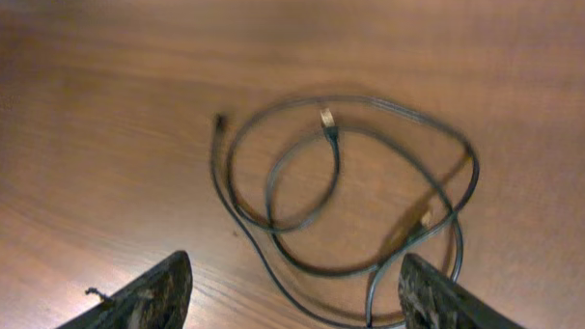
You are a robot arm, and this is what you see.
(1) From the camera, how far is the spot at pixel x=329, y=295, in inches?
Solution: 13 inches
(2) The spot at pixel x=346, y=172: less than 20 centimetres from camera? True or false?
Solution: false
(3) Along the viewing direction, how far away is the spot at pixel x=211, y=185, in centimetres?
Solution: 40 centimetres
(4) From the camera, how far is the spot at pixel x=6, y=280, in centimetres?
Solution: 53 centimetres
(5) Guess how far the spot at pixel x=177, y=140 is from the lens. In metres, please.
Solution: 0.44 metres
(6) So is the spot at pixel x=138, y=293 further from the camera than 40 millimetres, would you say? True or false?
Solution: true
